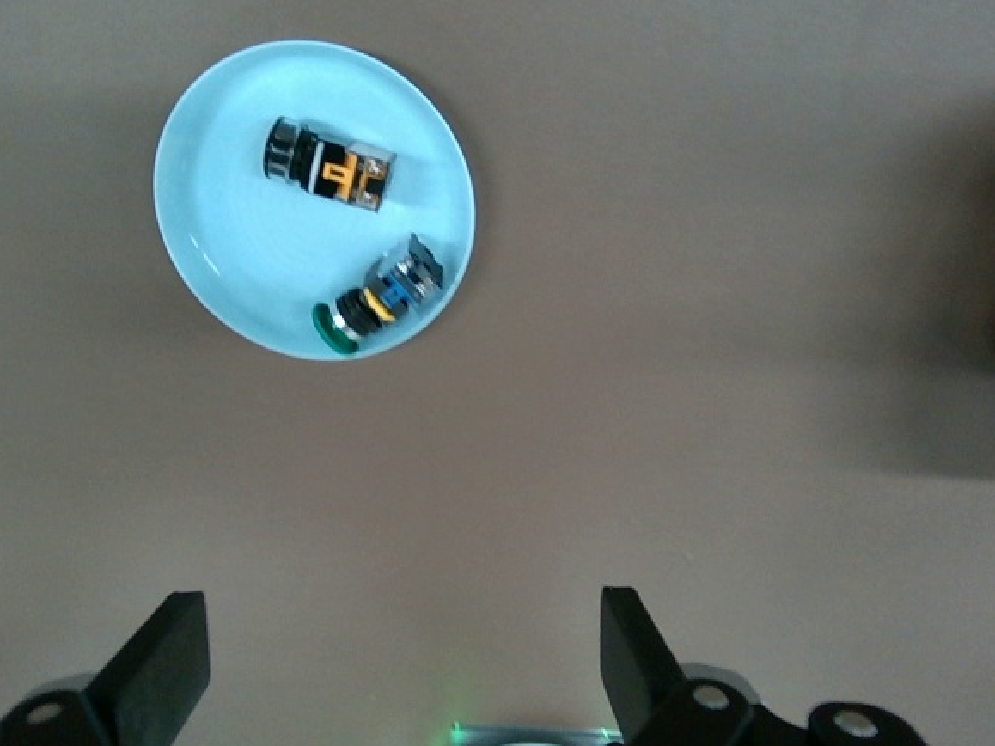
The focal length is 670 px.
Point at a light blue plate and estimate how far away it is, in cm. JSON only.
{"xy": [263, 248], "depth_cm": 41.4}
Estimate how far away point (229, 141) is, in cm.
38.7
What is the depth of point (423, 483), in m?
0.485
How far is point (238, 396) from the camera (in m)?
0.461
